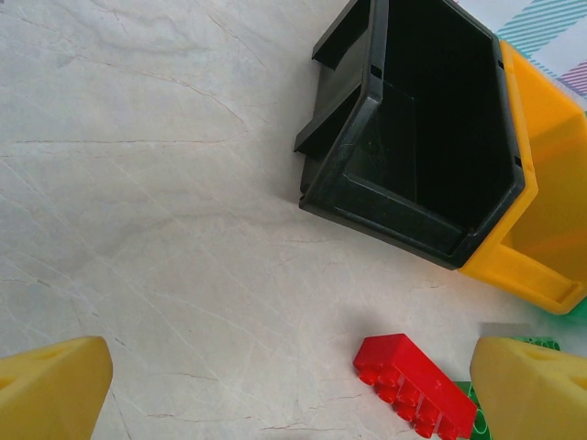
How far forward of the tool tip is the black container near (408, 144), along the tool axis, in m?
0.227m from the fingertips.
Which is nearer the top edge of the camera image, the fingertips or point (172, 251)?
Point (172, 251) is closer to the top edge than the fingertips.
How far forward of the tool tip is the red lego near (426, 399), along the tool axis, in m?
0.059m from the fingertips.
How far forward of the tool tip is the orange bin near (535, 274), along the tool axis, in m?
0.142m from the fingertips.
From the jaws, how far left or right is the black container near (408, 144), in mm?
From here, 100mm right.
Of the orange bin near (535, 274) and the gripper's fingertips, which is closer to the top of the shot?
The orange bin near (535, 274) is nearer the top of the shot than the gripper's fingertips.
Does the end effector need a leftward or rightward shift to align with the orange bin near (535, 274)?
right
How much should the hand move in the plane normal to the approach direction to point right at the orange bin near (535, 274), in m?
It's 0.175m right and 0.073m down.
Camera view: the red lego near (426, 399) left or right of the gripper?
Right, no doubt.
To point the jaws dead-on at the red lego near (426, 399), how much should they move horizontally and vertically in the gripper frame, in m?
You'd move 0.072m right and 0.094m down.
